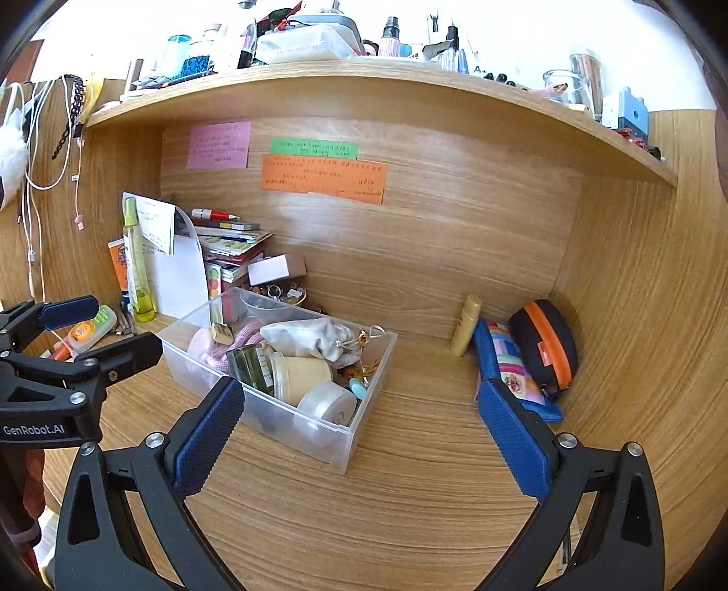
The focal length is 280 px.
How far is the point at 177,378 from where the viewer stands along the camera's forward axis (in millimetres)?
295

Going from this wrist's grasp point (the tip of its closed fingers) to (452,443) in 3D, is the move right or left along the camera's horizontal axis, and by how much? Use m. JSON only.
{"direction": "right", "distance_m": 0.109}

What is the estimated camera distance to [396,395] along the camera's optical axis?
35.6 cm

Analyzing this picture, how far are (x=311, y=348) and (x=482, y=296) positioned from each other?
30.4 cm

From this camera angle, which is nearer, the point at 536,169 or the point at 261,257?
the point at 536,169

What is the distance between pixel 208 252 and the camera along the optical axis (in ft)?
1.230

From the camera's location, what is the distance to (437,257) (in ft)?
1.423

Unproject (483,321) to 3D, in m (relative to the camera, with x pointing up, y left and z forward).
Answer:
(-0.032, -0.203, 0.428)

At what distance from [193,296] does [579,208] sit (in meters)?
0.639

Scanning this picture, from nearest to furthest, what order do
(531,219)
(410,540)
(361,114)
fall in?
(410,540), (361,114), (531,219)

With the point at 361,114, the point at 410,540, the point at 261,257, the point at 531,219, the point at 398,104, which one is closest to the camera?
the point at 410,540

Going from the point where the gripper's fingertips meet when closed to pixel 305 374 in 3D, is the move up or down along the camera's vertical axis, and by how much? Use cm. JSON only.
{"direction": "down", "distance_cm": 4.0}

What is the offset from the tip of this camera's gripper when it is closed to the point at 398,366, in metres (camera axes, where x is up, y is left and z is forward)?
(-0.060, -0.057, 0.281)

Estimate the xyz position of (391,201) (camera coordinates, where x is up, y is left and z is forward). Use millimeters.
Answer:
(154, -49, 411)

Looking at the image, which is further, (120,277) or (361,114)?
(120,277)

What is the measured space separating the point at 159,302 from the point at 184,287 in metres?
0.088

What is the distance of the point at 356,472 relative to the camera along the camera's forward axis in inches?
9.80

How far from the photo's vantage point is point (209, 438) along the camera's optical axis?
7.3 cm

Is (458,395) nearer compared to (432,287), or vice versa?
(458,395)

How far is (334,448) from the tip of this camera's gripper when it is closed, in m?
0.140

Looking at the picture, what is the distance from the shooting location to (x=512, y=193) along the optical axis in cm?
36.3

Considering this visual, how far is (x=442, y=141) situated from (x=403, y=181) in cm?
8.8

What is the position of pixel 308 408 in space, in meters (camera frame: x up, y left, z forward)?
(-0.099, 0.047, 0.245)

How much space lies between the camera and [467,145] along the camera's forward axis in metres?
0.347

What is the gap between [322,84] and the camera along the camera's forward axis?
209mm

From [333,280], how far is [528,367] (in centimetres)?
33.9

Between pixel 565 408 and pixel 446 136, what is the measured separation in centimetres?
42.3
